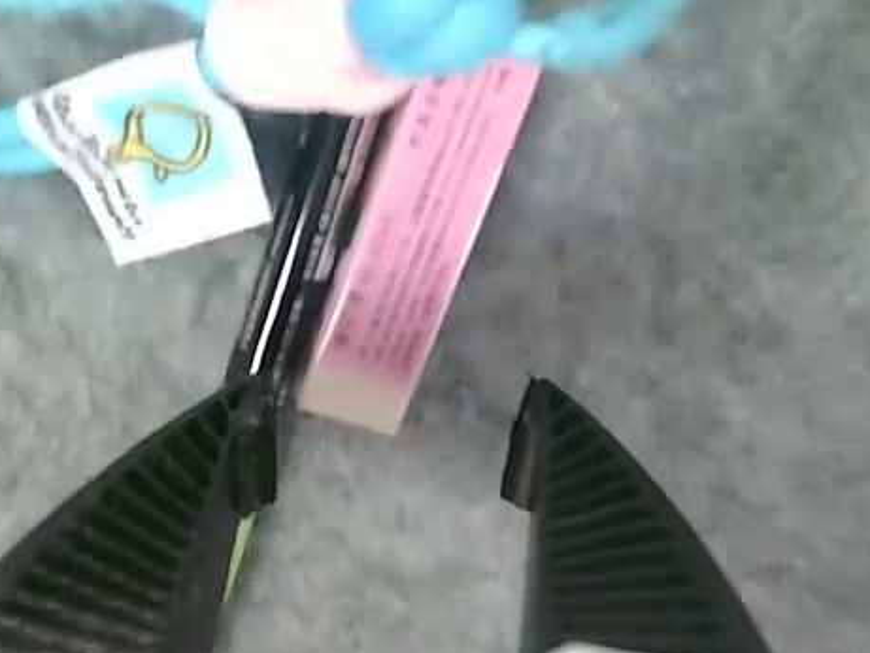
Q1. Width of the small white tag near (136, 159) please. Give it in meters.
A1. ~0.026 m

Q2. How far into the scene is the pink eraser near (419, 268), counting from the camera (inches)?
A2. ~4.8 in

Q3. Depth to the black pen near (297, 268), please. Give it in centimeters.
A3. ~12.7 cm

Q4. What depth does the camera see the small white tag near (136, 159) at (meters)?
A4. ~0.124 m

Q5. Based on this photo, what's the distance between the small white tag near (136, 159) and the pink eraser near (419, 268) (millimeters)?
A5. ~44 mm

